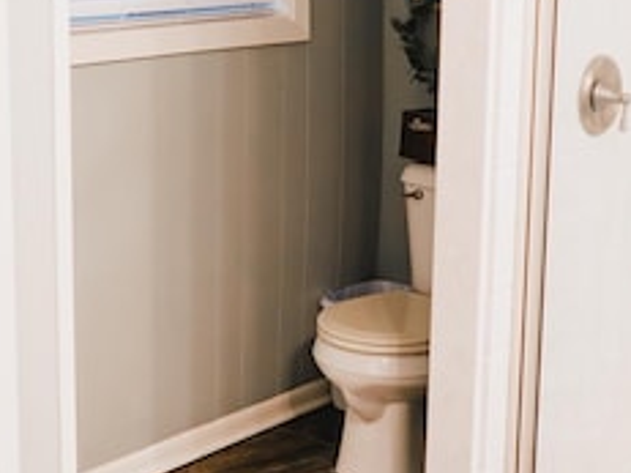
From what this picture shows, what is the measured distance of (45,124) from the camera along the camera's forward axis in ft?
7.47

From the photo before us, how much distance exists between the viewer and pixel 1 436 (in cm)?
230

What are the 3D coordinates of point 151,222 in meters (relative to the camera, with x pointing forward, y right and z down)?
(3.47, -0.40, -0.03)

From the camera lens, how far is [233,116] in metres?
3.65

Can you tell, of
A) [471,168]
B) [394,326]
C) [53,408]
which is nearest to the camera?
[53,408]

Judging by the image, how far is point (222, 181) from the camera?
12.0 feet

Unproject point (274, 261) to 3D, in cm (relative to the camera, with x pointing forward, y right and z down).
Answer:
(386, -11, 7)

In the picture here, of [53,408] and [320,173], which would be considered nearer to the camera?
[53,408]

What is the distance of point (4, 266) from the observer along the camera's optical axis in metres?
2.24

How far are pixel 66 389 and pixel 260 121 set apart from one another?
145 cm

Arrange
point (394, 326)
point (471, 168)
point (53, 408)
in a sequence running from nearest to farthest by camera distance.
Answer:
point (53, 408)
point (471, 168)
point (394, 326)

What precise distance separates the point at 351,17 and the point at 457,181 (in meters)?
1.21

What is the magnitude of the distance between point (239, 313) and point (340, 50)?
78 centimetres

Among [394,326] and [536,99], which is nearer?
[536,99]

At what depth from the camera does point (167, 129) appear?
347cm

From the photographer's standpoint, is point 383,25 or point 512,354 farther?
point 383,25

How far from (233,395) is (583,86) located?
1.38 meters

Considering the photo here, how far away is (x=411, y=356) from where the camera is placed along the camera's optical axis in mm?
3442

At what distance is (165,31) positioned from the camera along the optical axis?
11.2 ft

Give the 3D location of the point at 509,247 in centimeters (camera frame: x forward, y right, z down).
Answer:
(293, 39, 2)

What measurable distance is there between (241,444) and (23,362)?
1.59m

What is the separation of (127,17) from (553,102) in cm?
106

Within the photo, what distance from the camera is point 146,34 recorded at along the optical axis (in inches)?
132
